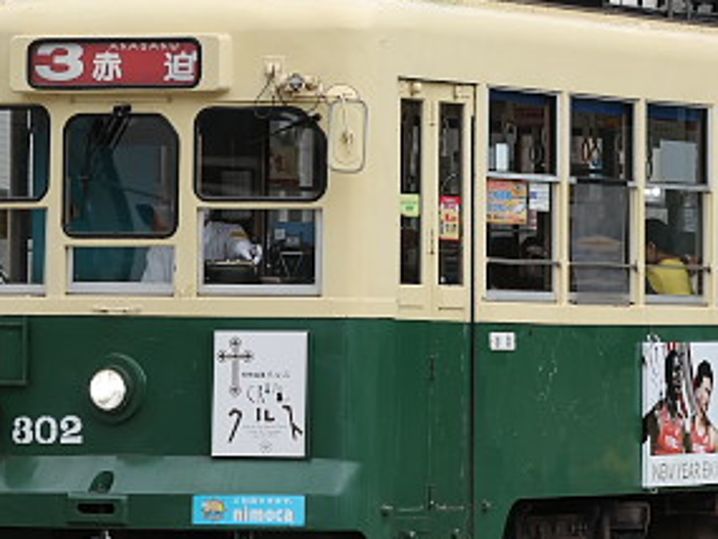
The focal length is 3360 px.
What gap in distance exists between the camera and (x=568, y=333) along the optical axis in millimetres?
15086

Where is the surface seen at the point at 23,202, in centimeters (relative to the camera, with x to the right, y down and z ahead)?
(-145, -29, 1455)

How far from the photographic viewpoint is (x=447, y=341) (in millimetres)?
14440

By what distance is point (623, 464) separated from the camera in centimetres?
1547

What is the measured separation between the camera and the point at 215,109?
14.2 m

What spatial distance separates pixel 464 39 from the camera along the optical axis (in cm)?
1457

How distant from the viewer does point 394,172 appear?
1421 cm

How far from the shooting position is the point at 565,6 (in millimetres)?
15590

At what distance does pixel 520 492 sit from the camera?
48.5 feet

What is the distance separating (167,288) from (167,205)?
0.36 metres

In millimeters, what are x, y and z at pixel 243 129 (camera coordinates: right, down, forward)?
(-491, -592, 14238)

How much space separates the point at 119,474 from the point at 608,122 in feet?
9.59

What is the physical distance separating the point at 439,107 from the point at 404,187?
16.8 inches

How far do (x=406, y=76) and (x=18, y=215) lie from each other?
1.79 m

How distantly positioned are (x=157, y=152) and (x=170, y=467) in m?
1.35

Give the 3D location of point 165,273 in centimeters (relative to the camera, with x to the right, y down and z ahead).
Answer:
(-82, 2, 1422)

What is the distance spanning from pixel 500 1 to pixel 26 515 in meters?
3.13

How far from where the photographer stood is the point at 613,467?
50.6 feet
